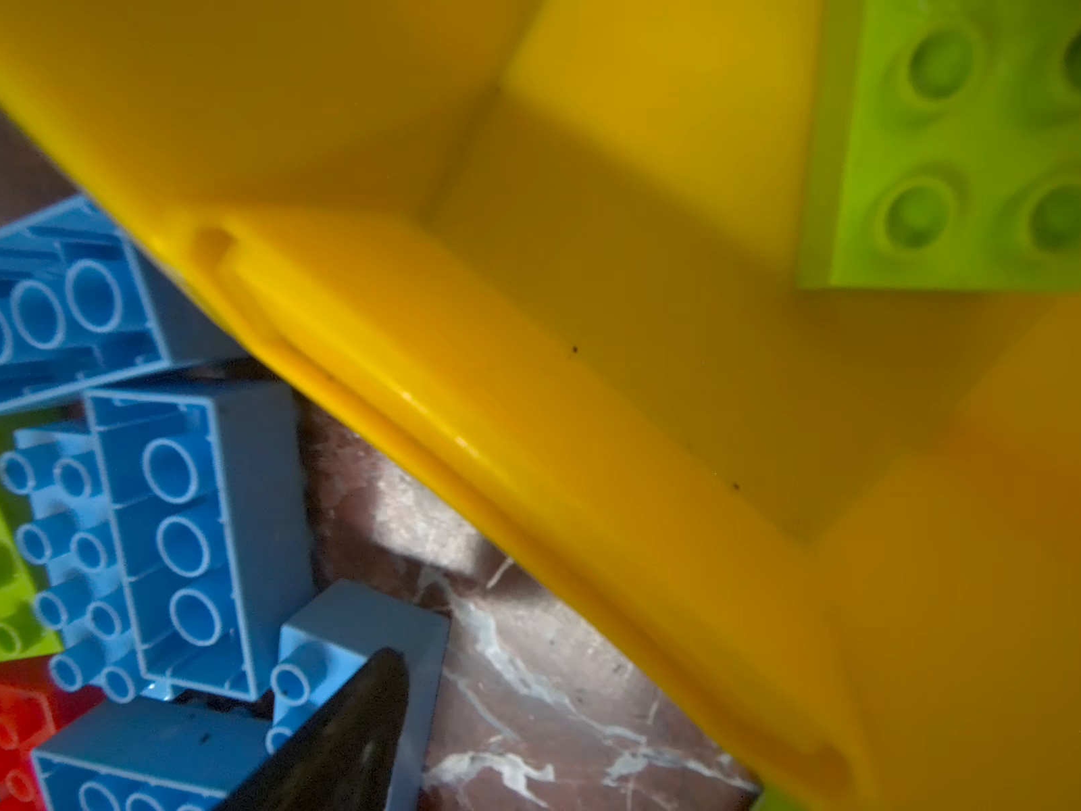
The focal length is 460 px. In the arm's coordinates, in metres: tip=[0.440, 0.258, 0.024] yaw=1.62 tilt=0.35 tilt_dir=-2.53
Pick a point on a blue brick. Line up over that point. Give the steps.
Blue brick: at (73, 316)
Spot straight below the gripper: (600, 628)
Offset right in the image ≈ -0.107 m
Offset up in the image ≈ 0.066 m
Image right, in the arm's axes = (cos(yaw), sin(yaw)) = (cos(1.62), sin(1.62)) = (-0.049, 0.999)
Image up, in the arm's axes = (-sin(yaw), cos(yaw)) = (-0.999, -0.049)
Move = offset right · image right + offset up · image up = -0.107 · (-0.049, 0.999) + 0.066 · (-0.999, -0.049) = (-0.061, -0.110) m
Goal = tip + move = (0.440, 0.258) + (-0.061, -0.110) = (0.379, 0.148) m
Distance to move = √((-0.061)² + (-0.110)²) = 0.126 m
Lined up before moving (within 0.02 m)? 0.126 ≥ 0.02, so no
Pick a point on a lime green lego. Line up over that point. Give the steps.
Lime green lego: at (975, 105)
Spot straight below the gripper: (600, 628)
Offset right in the image ≈ 0.053 m
Offset up in the image ≈ 0.093 m
Image right, in the arm's axes = (cos(yaw), sin(yaw)) = (cos(1.62), sin(1.62)) = (-0.049, 0.999)
Image up, in the arm's axes = (-sin(yaw), cos(yaw)) = (-0.999, -0.049)
Move = offset right · image right + offset up · image up = 0.053 · (-0.049, 0.999) + 0.093 · (-0.999, -0.049) = (-0.096, 0.048) m
Goal = tip + move = (0.440, 0.258) + (-0.096, 0.048) = (0.344, 0.306) m
Distance to move = √((-0.096)² + 0.048²) = 0.107 m
Lined up before moving (within 0.02 m)? 0.107 ≥ 0.02, so no
